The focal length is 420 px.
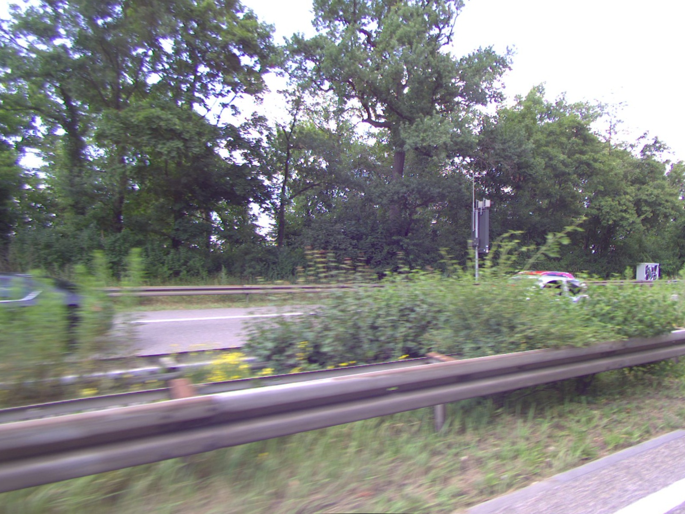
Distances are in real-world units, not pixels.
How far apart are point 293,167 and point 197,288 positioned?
9.12 metres

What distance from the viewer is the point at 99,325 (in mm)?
3458

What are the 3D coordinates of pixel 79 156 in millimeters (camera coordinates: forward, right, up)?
(20173, -12001, 4440)

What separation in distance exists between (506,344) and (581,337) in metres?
0.70

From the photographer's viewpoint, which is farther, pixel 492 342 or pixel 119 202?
pixel 119 202

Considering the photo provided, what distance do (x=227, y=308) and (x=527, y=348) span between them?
1216 cm

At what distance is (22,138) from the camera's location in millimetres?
30527

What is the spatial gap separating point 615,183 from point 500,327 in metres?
30.4

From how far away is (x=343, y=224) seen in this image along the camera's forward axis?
2311 centimetres

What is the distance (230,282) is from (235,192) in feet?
12.8

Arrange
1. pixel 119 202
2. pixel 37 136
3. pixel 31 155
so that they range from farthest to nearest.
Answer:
pixel 31 155 → pixel 37 136 → pixel 119 202

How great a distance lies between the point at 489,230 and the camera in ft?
88.3

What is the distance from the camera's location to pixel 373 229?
22.8m

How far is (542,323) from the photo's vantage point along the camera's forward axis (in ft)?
11.3

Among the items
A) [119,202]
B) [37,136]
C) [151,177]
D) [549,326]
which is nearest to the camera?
[549,326]

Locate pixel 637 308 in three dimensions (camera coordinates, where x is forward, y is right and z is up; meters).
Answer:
(4.18, 3.06, -0.51)

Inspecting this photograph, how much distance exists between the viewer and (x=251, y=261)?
796 inches

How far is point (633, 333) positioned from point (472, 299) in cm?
180

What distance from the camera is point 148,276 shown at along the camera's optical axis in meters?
18.6

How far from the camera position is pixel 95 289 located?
335 centimetres

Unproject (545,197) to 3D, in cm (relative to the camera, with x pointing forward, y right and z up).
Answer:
(3117, 1546, 434)

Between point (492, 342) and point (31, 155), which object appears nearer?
point (492, 342)
